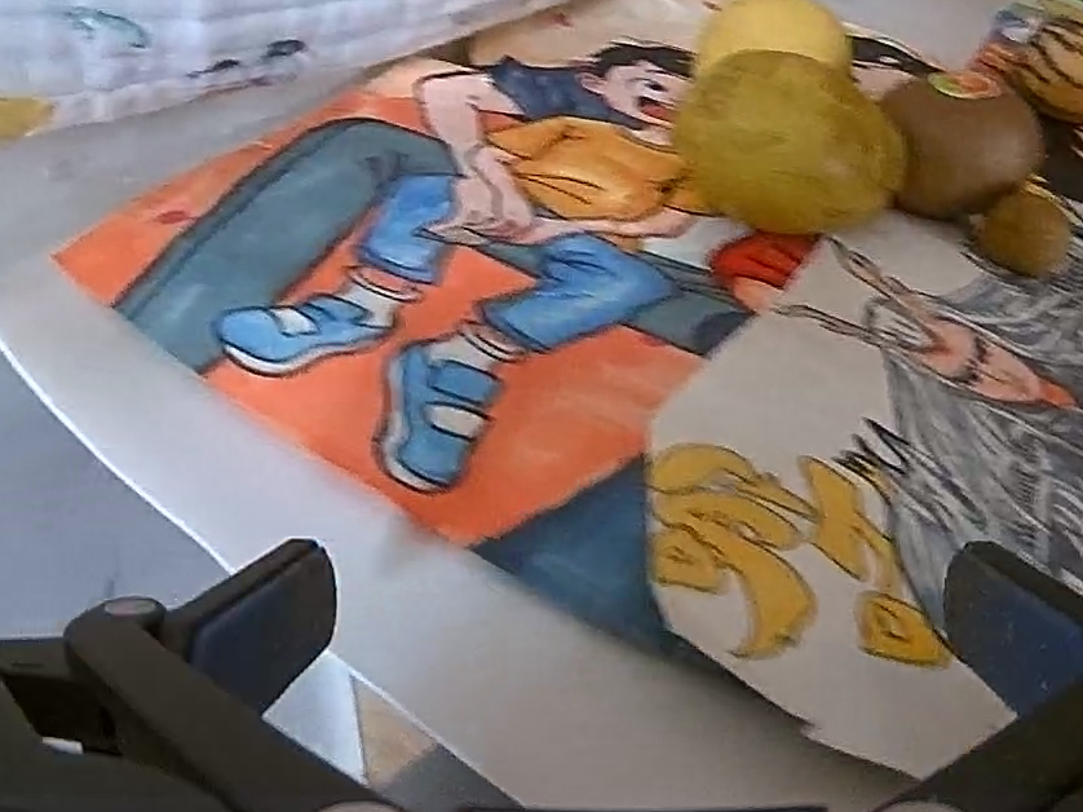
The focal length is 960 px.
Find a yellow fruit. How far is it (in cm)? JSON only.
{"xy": [778, 140], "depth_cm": 25.7}
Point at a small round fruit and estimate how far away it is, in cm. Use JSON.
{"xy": [1022, 233], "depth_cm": 28.8}
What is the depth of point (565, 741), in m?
0.151
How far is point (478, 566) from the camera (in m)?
0.175
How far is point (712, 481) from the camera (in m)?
0.192
